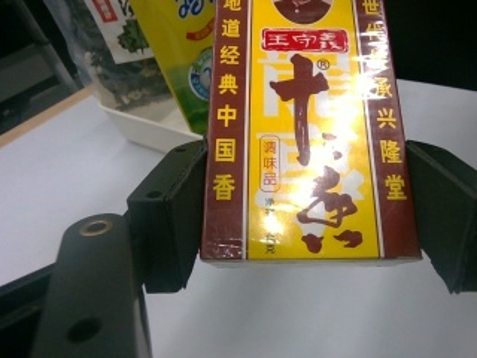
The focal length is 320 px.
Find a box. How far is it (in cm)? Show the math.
Location: (309, 199)
Edge pixels: (209, 133), (403, 131)
Size in pixels = sqrt((403 - 209)**2 + (133 - 131)**2) = 194 px
Actual size ~ 5.3 cm
Distance = focal length * actual size / size in pixels = 320 * 5.3 / 194 = 8.7 cm
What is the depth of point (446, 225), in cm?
7.3
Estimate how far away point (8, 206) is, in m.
0.30
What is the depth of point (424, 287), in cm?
21.0
